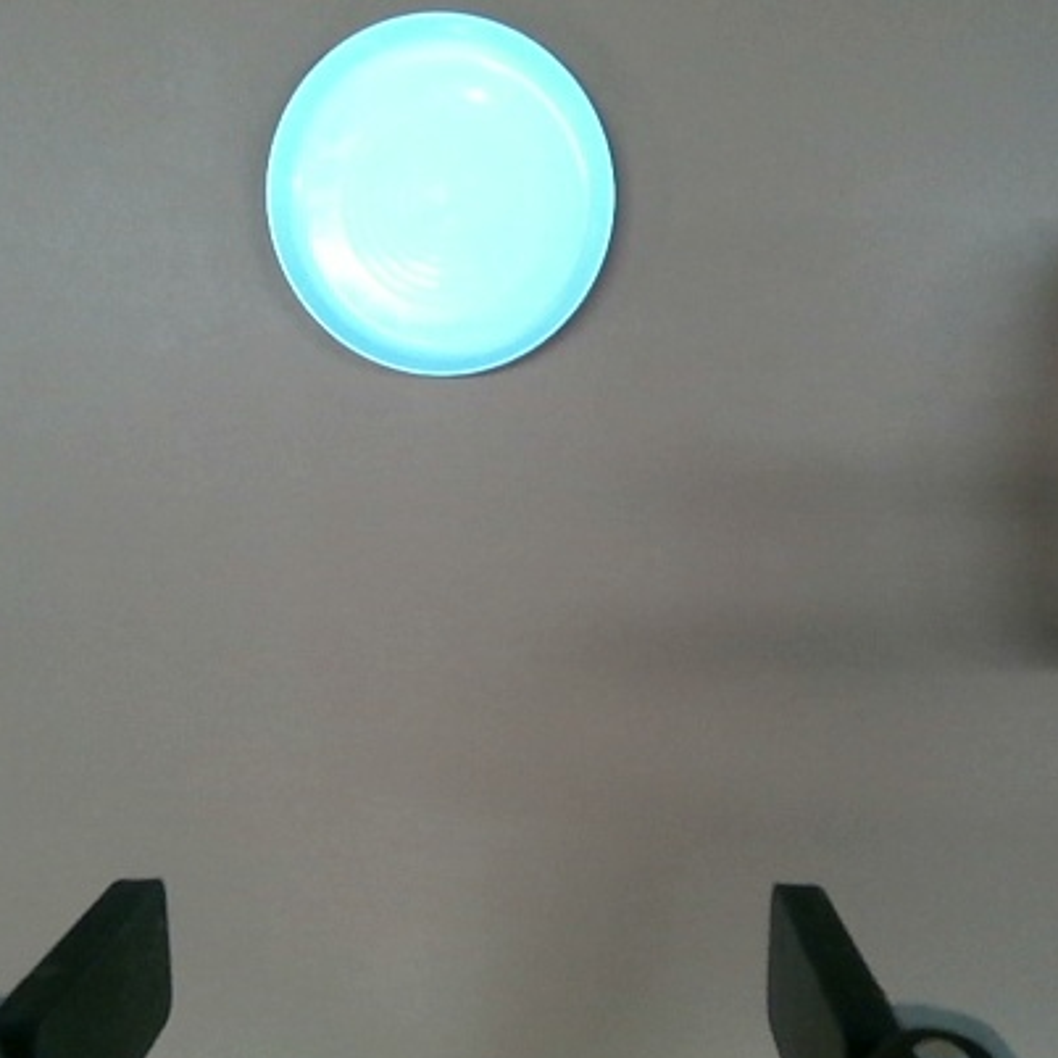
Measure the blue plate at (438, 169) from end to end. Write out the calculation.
Physical size: about 18.6 cm
Endpoints: (440, 14), (440, 375)
Apparent size = 375 - 14 = 361 px
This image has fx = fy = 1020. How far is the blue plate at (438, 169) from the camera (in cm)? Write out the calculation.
Depth = focal length * physical size / apparent size = 1020 * 18.6 / 361 = 52.6 cm
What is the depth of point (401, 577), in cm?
60.1
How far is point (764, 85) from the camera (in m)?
0.548
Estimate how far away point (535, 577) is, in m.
0.601
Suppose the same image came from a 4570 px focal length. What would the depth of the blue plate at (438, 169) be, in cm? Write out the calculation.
Depth = focal length * physical size / apparent size = 4570 * 18.6 / 361 = 235.5 cm
